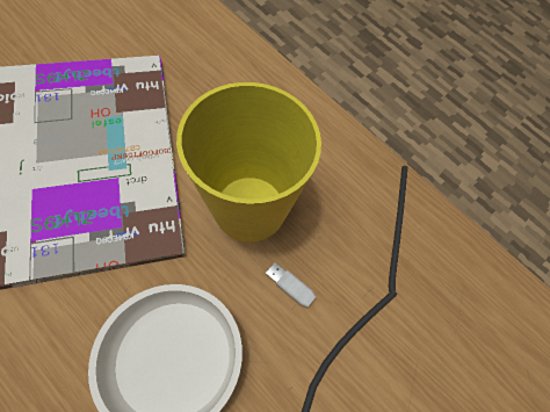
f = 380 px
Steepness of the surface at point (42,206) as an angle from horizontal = 0 deg
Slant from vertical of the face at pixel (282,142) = 7 deg
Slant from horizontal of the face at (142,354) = 0 deg
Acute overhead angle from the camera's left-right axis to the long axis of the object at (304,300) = 40 deg
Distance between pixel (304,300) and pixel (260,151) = 13cm
